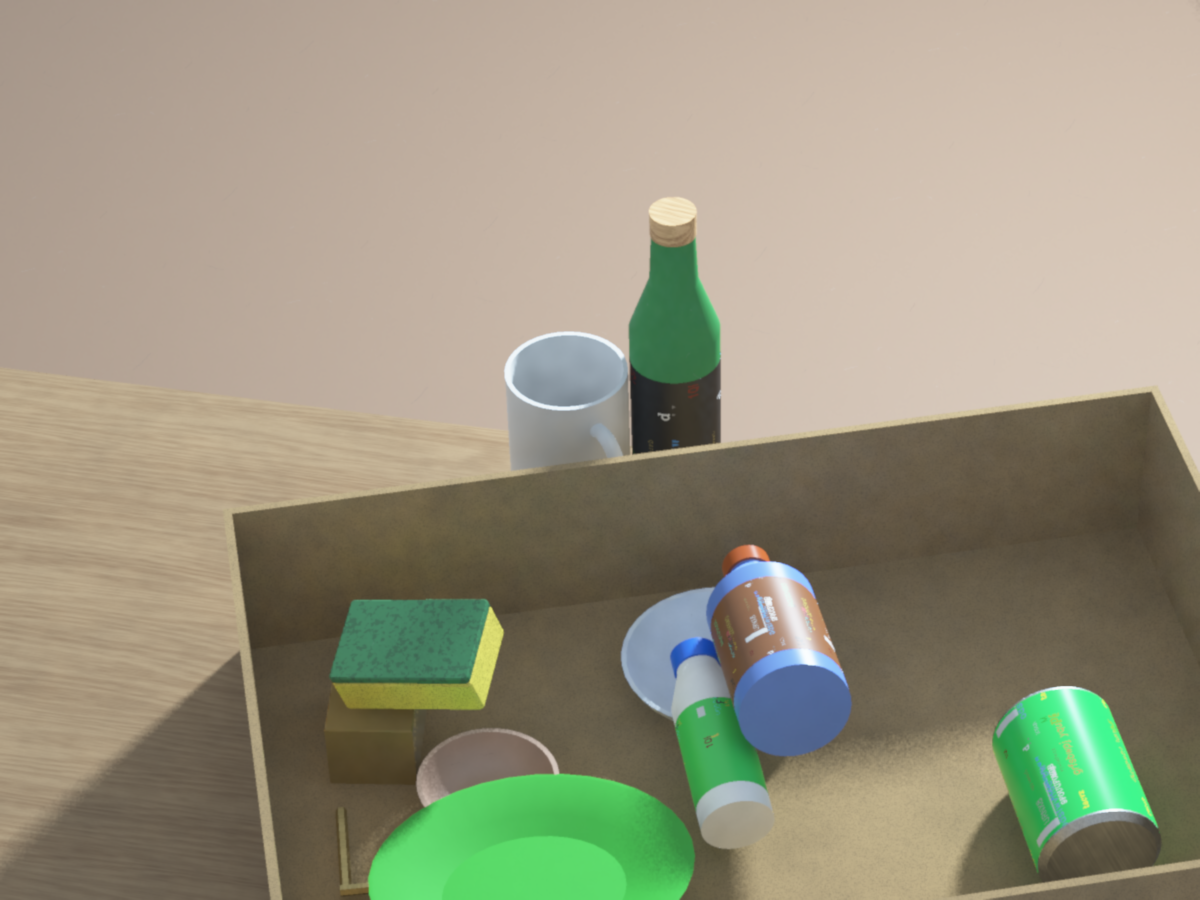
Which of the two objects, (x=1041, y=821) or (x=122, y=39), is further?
(x=122, y=39)

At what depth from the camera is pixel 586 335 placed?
2.117 metres

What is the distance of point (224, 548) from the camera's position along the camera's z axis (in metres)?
2.135

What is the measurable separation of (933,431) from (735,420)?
1470 mm

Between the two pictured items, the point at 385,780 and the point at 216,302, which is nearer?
the point at 385,780

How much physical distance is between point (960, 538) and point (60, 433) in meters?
0.630

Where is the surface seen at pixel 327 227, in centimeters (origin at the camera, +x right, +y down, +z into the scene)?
(-32.3, -26.4, 379.4)

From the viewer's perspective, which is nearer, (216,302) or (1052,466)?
(1052,466)

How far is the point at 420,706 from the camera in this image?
6.318 feet

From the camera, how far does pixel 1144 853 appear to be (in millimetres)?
1853

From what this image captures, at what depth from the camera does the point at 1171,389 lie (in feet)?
11.561

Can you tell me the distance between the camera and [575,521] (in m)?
2.033

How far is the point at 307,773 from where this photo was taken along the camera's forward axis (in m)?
1.971

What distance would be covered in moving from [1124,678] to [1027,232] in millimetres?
1788

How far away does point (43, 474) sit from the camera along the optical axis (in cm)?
219.7

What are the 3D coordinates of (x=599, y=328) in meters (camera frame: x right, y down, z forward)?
(-0.001, -0.138, 3.634)

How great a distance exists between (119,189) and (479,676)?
206.9 cm

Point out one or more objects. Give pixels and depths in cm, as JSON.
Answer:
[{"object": "can", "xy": [1074, 786], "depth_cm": 184.7}]
